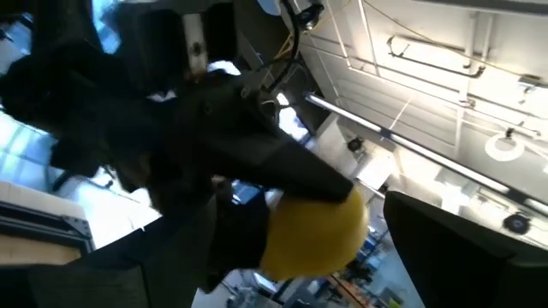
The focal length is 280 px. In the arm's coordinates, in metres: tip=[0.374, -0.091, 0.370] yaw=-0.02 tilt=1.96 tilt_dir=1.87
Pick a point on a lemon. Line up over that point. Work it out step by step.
Lemon: at (313, 231)
Where the gripper would land: (306, 200)
Error right in the picture ≈ 0.010 m
Error up in the picture ≈ 0.000 m
Picture right, in the arm's axes = (cos(yaw), sin(yaw)) = (cos(-0.02), sin(-0.02)) = (1.000, -0.020)
Picture up, in the arm's axes = (-sin(yaw), cos(yaw)) = (0.020, 1.000)
Move = error right × picture right + error up × picture up = 0.010 × (1.000, -0.020) + 0.000 × (0.020, 1.000) = (0.010, 0.000) m
New position = tip + move = (0.374, -0.091) + (0.010, 0.000) = (0.384, -0.091) m
Distance to move = √(0.010² + 0.000²) = 0.010 m
Lined up to begin with (within 0.02 m)? 0.010 < 0.02, so yes
